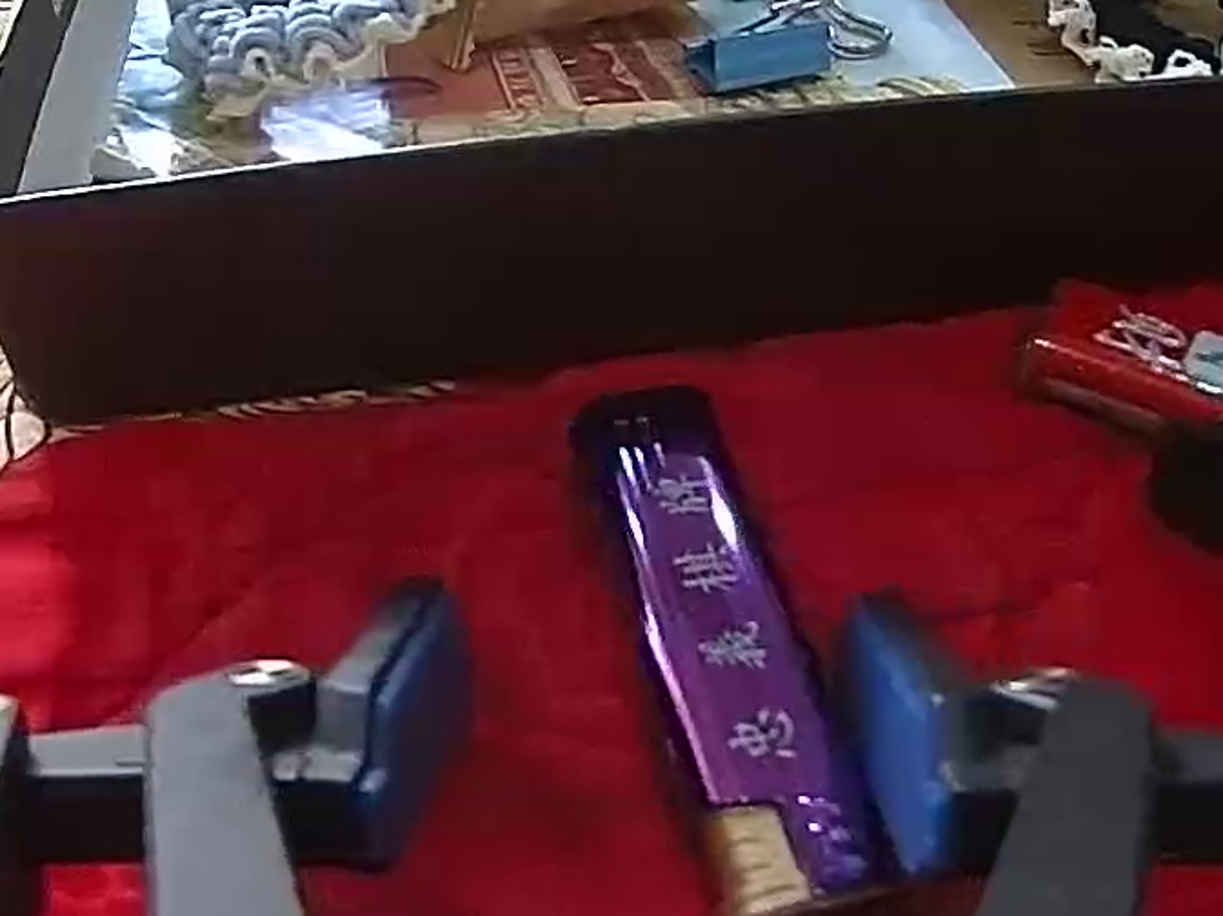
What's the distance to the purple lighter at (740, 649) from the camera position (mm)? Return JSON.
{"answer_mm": 152}
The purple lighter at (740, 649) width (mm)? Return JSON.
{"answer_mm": 17}
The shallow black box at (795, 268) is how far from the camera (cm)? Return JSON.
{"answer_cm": 20.3}
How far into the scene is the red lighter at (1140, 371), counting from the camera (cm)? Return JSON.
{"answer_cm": 19.4}
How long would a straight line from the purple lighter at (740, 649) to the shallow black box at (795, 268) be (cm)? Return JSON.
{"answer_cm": 6.9}
